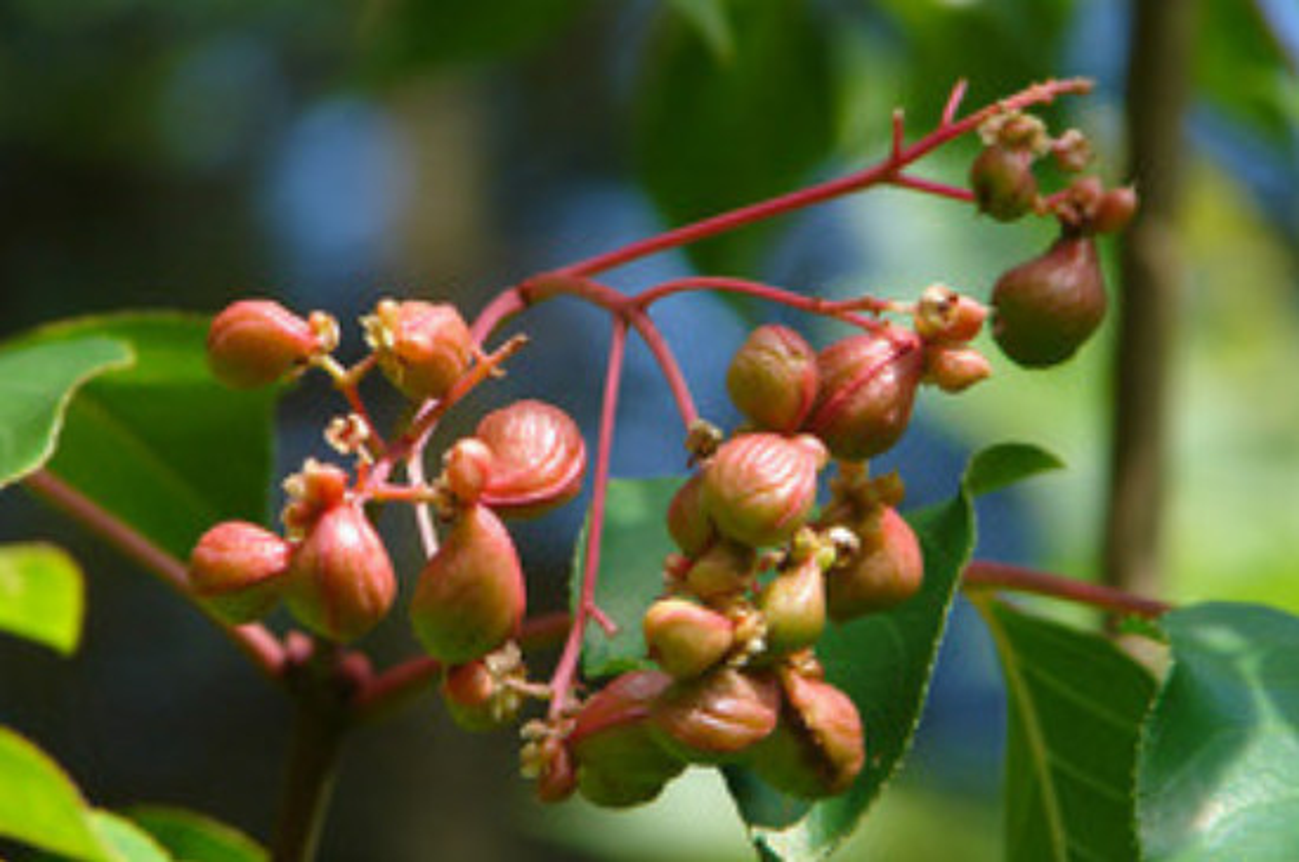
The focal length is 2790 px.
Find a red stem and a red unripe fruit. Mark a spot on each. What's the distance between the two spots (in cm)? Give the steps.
Red stem: at (593, 530), depth ≈ 22.4 cm
Red unripe fruit: at (468, 589), depth ≈ 20.5 cm
Gap across the image ≈ 1.0 cm
Depth gap = 22.4 - 20.5 = 1.9 cm
Distance = √(gap across the image² + depth gap²) = √(1.0² + 1.9²) = 2.1 cm
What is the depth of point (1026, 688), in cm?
25.8
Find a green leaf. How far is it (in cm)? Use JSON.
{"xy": [884, 671], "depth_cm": 22.7}
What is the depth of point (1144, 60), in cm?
32.7
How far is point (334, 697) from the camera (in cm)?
26.4
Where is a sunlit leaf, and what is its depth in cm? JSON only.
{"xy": [1068, 738], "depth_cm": 25.2}
